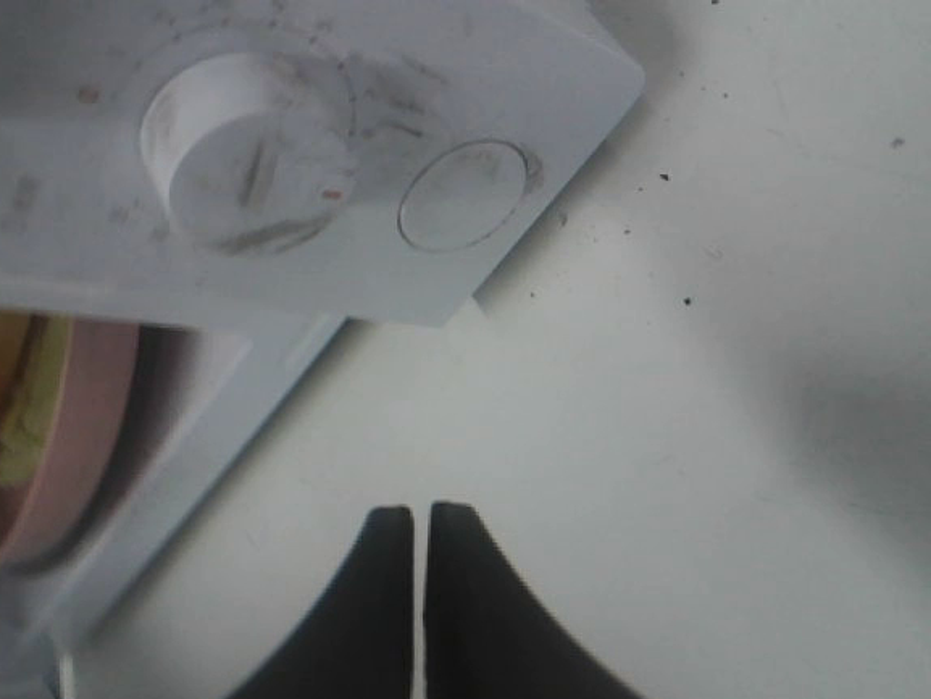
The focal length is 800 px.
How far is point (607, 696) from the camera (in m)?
0.071
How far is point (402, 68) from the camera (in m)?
0.160
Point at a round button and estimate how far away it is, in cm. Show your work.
Position in the image: (463, 192)
Edge pixels: (415, 246), (511, 149)
Apparent size = √((511 − 415)² + (246 − 149)²) = 136 px
Actual size ≈ 3.4 cm
Distance from the camera = focal length × actual size ÷ apparent size = 800 × 3.4 ÷ 136 = 20.0 cm
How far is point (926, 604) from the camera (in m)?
0.161
